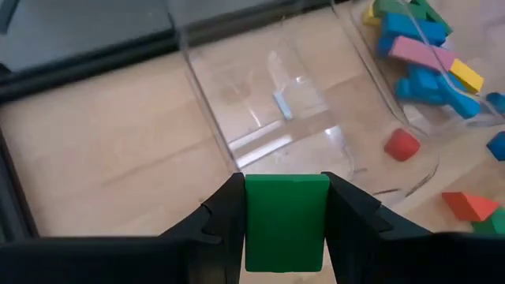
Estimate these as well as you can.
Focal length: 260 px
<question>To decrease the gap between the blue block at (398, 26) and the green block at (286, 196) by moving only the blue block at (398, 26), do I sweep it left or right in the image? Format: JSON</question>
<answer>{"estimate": "left"}</answer>
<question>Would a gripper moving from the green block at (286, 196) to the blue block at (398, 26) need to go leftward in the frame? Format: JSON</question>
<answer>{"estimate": "no"}</answer>
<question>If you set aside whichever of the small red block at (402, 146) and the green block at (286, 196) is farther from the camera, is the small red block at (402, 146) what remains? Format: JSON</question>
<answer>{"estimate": "no"}</answer>
